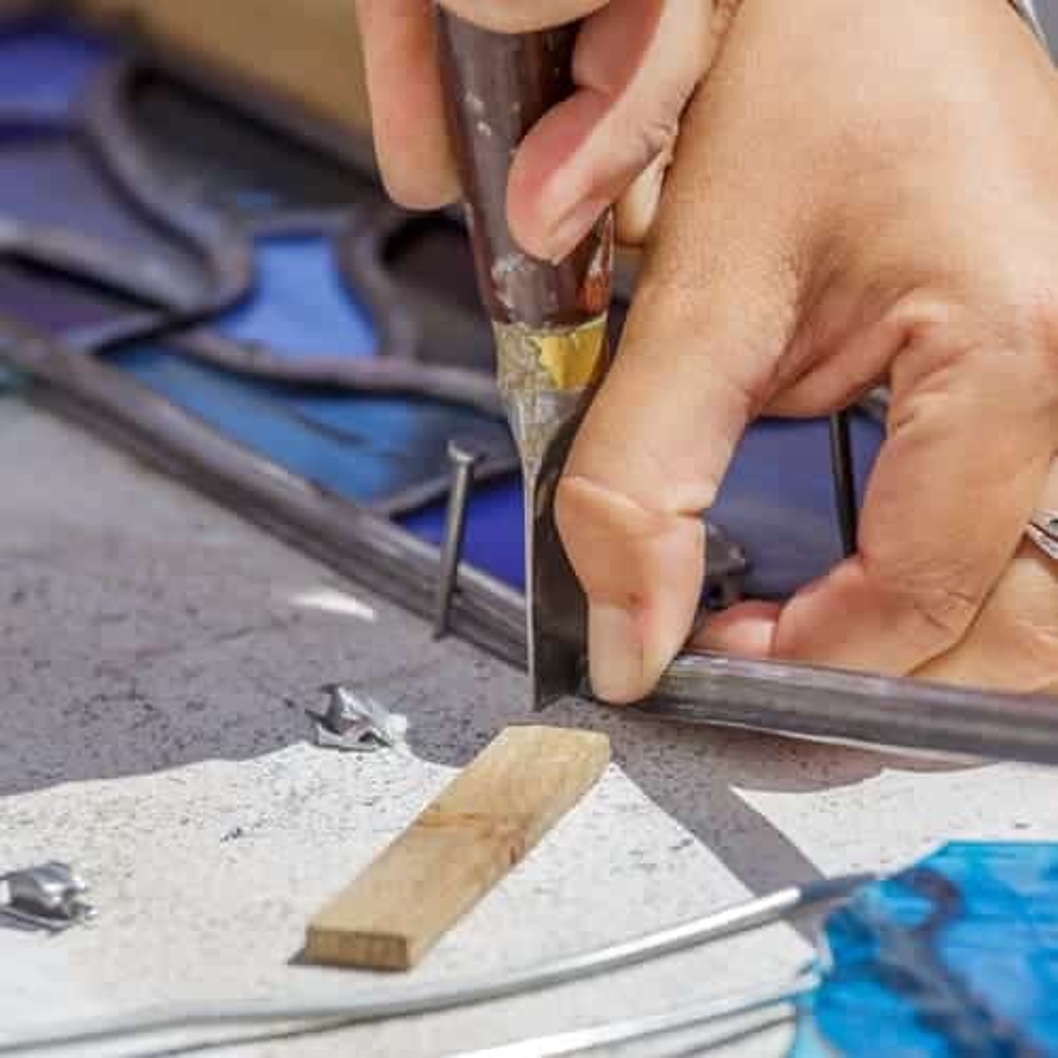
depth of the chisel (centimetres): 52
the blue stained glass seen at (318, 426) z-depth (centimetres): 71
camera range to the nail seen at (453, 530) (centimetres): 60
lens-to-wooden block distance (centimetres): 51
